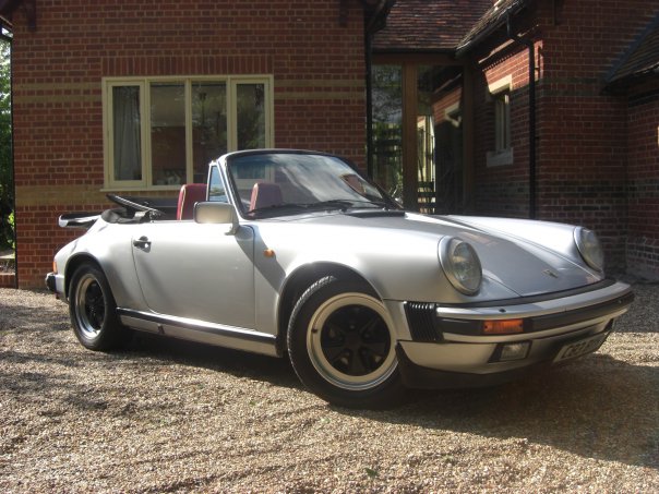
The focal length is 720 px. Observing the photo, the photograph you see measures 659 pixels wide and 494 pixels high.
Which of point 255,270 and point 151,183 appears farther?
point 151,183

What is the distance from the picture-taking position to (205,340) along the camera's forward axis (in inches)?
173

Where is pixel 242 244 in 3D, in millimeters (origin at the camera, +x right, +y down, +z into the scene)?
(-498, -13, 4121)

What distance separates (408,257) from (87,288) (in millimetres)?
3003

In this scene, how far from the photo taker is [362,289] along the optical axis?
11.7ft

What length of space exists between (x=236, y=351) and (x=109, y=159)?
4585 mm

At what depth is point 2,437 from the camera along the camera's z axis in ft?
11.3

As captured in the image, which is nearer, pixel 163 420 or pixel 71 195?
pixel 163 420

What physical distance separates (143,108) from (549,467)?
7187mm

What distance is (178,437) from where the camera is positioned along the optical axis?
3387mm

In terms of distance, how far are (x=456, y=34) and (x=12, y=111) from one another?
22.7 feet

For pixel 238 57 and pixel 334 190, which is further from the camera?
pixel 238 57

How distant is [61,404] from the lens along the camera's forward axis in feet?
13.0

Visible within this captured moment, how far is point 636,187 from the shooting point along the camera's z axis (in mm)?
9453

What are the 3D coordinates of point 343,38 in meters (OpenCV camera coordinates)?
(0.17, -2.58, 8.88)

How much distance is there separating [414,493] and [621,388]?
1.90 m

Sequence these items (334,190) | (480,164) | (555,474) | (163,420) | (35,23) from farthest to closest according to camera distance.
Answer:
1. (480,164)
2. (35,23)
3. (334,190)
4. (163,420)
5. (555,474)

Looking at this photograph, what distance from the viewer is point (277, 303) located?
12.8ft

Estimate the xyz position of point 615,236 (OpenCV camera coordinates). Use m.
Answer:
(3.87, -0.15, 9.70)

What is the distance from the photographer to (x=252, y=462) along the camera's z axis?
9.97ft

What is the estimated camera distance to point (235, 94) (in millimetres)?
8891

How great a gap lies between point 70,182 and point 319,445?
6.66m

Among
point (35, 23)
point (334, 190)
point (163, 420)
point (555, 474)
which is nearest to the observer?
point (555, 474)
